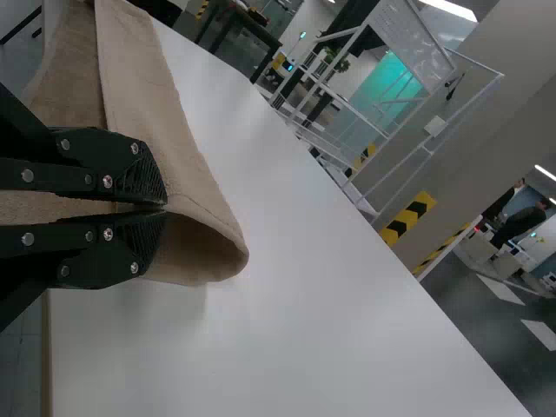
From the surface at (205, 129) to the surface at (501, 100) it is 2.18 m.
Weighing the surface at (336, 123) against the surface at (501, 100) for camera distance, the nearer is the surface at (501, 100).
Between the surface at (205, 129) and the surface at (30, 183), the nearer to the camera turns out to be the surface at (30, 183).
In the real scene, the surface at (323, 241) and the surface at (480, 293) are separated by 5.56 m, point to point.
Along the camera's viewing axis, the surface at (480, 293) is 5.08 m out.
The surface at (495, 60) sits 2.17 m from the camera.
